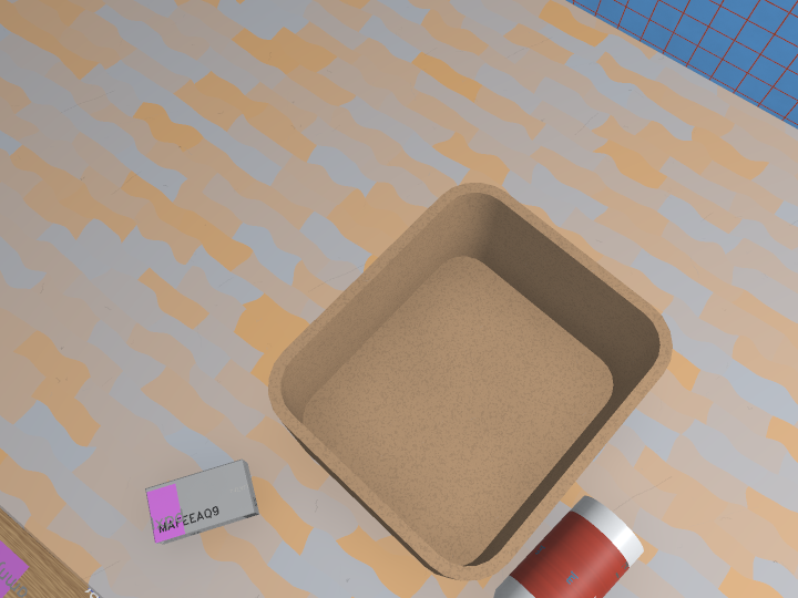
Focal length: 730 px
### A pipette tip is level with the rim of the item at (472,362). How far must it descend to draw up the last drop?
10.7cm.

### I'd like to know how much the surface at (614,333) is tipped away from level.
90°.

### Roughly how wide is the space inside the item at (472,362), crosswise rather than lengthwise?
16.8cm.

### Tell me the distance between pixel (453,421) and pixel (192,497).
19.6cm.

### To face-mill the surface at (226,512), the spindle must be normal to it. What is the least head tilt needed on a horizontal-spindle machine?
90°.

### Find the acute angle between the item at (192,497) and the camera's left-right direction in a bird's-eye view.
17°.

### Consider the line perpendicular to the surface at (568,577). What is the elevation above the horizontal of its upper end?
86°.

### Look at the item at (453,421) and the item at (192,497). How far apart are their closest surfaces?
4.0cm.

